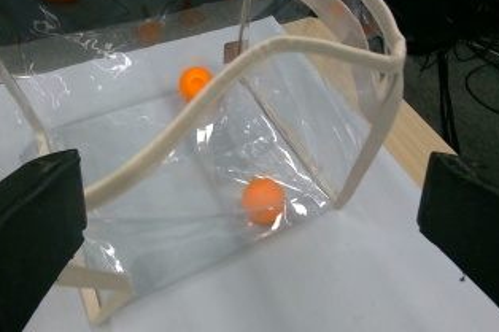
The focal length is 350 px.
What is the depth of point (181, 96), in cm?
40.5
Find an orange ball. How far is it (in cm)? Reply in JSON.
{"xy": [263, 197], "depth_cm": 30.8}
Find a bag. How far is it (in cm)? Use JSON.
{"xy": [58, 61], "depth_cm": 37.8}
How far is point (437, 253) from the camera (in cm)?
32.4
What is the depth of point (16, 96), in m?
0.298
